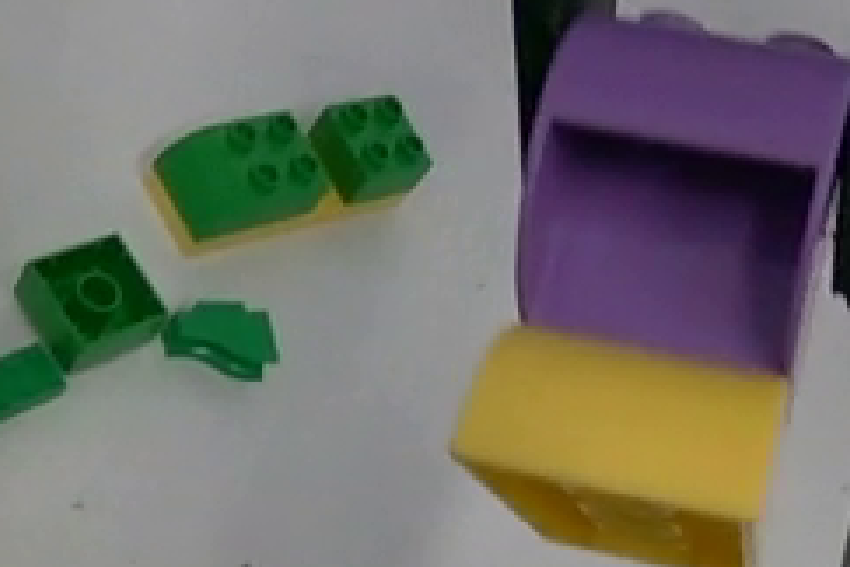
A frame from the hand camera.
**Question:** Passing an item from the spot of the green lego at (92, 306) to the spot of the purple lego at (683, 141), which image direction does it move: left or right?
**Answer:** Right

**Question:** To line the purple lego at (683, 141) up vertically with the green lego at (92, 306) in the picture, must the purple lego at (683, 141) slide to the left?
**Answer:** Yes

